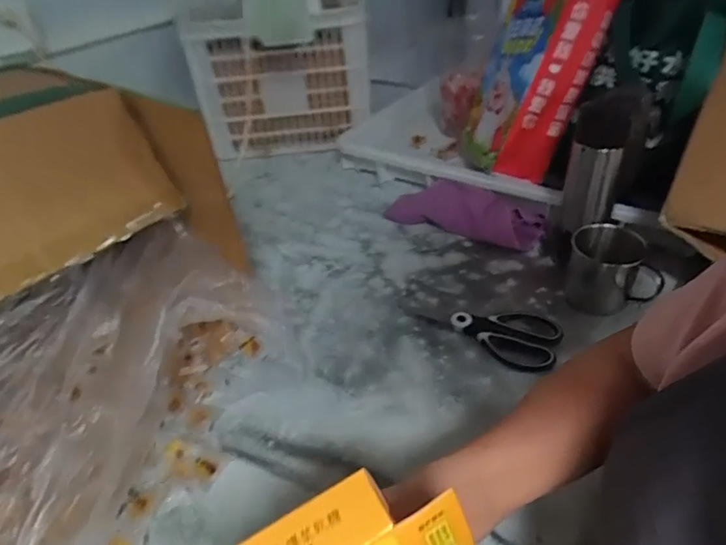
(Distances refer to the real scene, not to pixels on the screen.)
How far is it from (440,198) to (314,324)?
299mm

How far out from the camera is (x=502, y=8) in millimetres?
1271

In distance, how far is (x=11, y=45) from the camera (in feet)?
3.365

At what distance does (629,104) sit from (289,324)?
49.6 cm

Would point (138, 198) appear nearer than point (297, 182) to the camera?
Yes

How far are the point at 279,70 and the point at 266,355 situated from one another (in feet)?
2.196

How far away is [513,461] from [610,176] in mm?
387

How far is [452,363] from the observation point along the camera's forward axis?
577 mm

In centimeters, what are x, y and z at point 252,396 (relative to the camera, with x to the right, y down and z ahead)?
(-12.2, 13.7, 56.3)

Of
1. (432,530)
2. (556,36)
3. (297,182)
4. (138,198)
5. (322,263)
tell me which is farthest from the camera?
(297,182)

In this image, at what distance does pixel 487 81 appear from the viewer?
76.8 centimetres

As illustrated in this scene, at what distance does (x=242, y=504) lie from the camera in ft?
1.519

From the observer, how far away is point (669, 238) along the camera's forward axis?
66.2 centimetres

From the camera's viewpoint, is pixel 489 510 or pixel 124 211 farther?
pixel 124 211

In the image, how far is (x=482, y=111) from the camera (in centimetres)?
79.6

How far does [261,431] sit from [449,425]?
0.629 ft

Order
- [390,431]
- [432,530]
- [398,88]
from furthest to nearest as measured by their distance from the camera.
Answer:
[398,88] → [390,431] → [432,530]

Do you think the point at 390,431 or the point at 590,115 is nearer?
the point at 390,431

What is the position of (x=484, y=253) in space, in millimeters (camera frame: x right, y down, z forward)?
(176, -28, 735)

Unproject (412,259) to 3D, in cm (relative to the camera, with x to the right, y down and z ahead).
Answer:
(7.2, -1.8, 73.6)

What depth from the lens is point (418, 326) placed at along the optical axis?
627 mm

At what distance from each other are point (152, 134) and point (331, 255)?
304 millimetres

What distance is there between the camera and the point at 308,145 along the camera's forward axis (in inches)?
45.23
